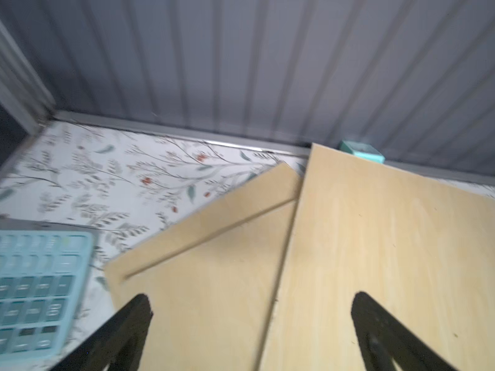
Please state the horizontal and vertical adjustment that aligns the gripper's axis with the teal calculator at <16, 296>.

Move the gripper 0.241 m to the left and 0.105 m down.

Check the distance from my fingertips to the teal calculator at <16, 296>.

It's 0.275 m.

